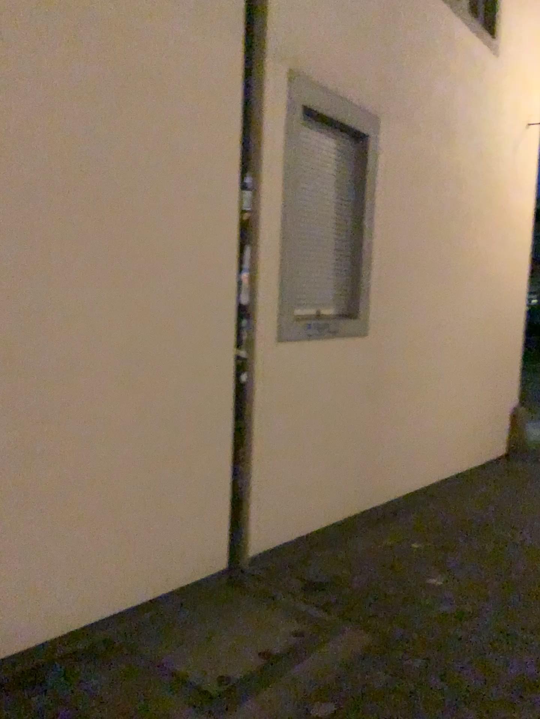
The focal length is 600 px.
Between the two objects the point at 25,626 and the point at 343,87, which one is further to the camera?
the point at 343,87

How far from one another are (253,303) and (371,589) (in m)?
1.75

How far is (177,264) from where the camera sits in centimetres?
291

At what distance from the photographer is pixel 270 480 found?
12.2ft

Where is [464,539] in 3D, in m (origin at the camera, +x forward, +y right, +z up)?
(4.40, 1.42, -1.37)

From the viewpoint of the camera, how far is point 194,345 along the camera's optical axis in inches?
121

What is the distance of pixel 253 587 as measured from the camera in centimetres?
333

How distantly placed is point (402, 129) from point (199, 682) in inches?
160

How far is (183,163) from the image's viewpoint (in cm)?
288

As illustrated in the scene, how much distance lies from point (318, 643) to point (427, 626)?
0.61 m

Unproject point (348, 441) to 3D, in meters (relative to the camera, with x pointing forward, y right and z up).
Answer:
(4.49, 0.59, -0.67)

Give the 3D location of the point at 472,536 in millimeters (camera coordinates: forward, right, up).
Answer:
(4484, 1513, -1376)

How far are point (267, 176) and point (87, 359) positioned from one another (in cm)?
154

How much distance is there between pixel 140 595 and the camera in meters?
2.93

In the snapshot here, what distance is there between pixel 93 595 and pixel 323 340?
215cm

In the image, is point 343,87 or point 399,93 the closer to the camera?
point 343,87

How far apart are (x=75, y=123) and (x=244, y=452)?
1949mm

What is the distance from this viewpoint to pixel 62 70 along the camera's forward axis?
91.1 inches

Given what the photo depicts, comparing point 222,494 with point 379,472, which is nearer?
point 222,494

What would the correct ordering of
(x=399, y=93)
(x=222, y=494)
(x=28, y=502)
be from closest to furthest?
(x=28, y=502) → (x=222, y=494) → (x=399, y=93)

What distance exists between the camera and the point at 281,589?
333 centimetres

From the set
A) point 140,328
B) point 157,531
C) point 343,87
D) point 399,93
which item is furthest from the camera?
point 399,93

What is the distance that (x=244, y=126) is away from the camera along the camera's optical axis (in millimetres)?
3236
